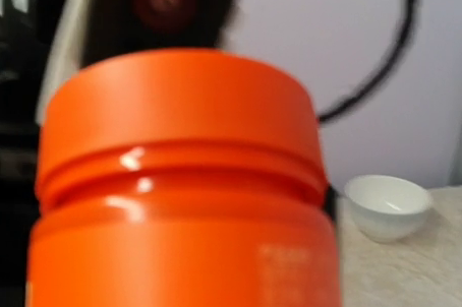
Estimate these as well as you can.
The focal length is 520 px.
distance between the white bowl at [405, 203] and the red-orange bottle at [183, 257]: 0.74 m.
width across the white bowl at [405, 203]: 0.11 m.
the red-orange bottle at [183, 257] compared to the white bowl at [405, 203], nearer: The red-orange bottle.
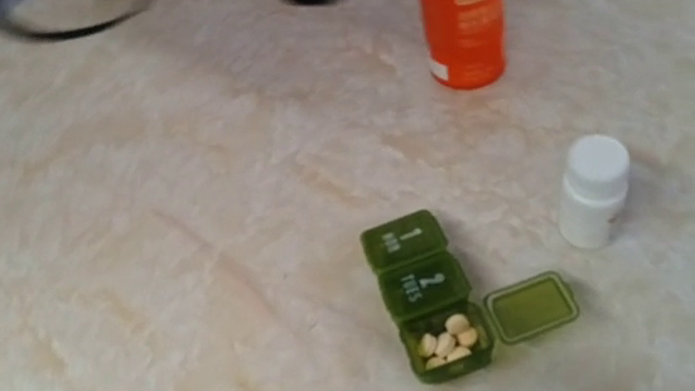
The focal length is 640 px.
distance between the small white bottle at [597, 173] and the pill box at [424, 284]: 0.10 m.
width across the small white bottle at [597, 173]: 0.03 m.
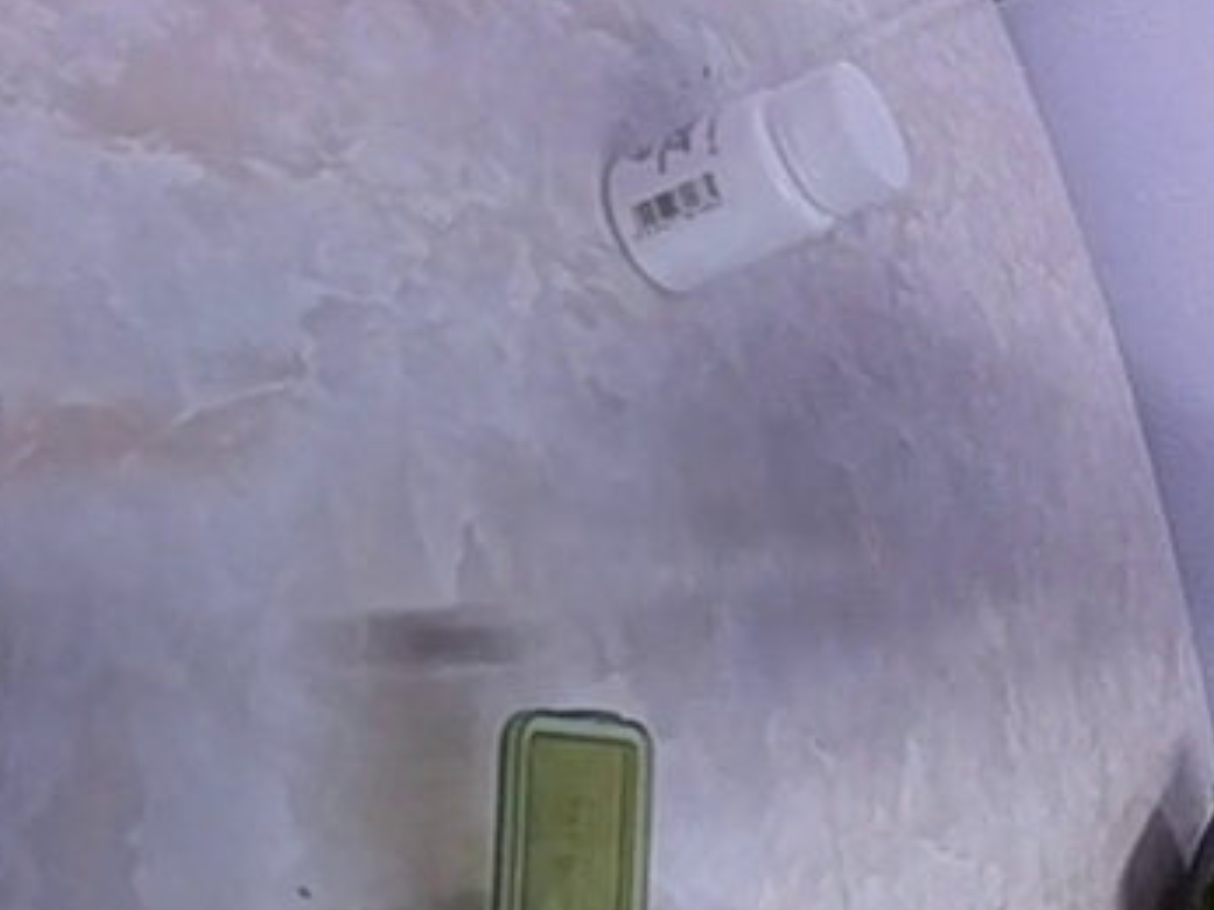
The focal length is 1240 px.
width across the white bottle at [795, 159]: 0.03 m.
